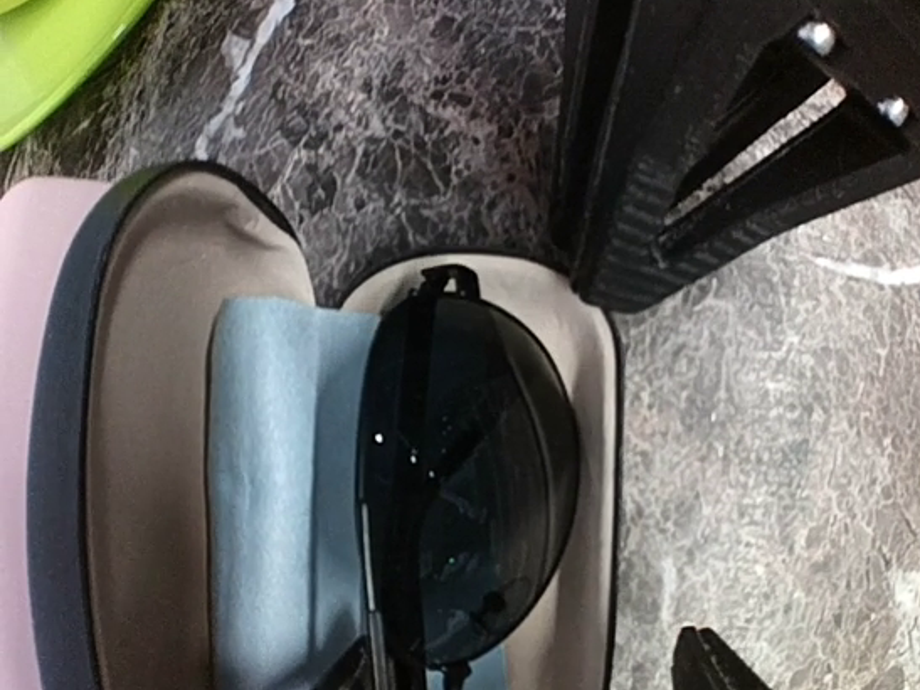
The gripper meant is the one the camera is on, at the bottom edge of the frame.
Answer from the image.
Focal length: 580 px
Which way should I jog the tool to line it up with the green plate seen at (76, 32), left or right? left
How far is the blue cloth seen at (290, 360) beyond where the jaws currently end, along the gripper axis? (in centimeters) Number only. 1.5
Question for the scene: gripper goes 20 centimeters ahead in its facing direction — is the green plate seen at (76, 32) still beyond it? no
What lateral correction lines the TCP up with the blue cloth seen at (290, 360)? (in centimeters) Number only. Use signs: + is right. -3.9
